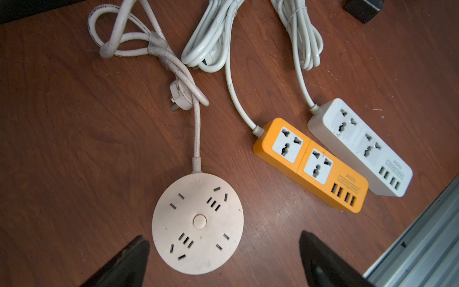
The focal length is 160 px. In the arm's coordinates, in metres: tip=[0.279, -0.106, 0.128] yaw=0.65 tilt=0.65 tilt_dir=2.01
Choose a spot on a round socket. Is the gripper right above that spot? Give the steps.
Round socket: at (197, 223)
Spot straight below the gripper: (214, 207)
Gap right in the picture: about -0.018 m
Gap up in the picture: about -0.015 m
Picture right, in the arm's axes = (cos(yaw), sin(yaw)) = (cos(0.65), sin(0.65)) = (0.796, 0.605)
Picture up, in the arm's axes = (-sin(yaw), cos(yaw)) = (-0.605, 0.796)
Move = gap right * picture right + gap up * picture up = -0.018 * (0.796, 0.605) + (-0.015) * (-0.605, 0.796) = (-0.005, -0.023) m
Target = tip + move = (0.279, -0.106) + (-0.005, -0.023) = (0.274, -0.129) m
Distance to move = sqrt((-0.005)^2 + (-0.023)^2) = 0.024 m
Lined up (within 0.02 m)? 0.024 >= 0.02, so no
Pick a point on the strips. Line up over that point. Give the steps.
Strips: at (310, 164)
Spot straight below the gripper: (214, 207)
Gap right in the picture: about 0.123 m
Gap up in the picture: about 0.046 m
Picture right, in the arm's axes = (cos(yaw), sin(yaw)) = (cos(0.65), sin(0.65)) = (0.796, 0.605)
Picture up, in the arm's axes = (-sin(yaw), cos(yaw)) = (-0.605, 0.796)
Move = gap right * picture right + gap up * picture up = 0.123 * (0.796, 0.605) + 0.046 * (-0.605, 0.796) = (0.070, 0.111) m
Target = tip + move = (0.279, -0.106) + (0.070, 0.111) = (0.349, 0.005) m
Distance to move = sqrt(0.070^2 + 0.111^2) = 0.131 m
Lined up before moving (within 0.02 m)? 0.131 >= 0.02, so no
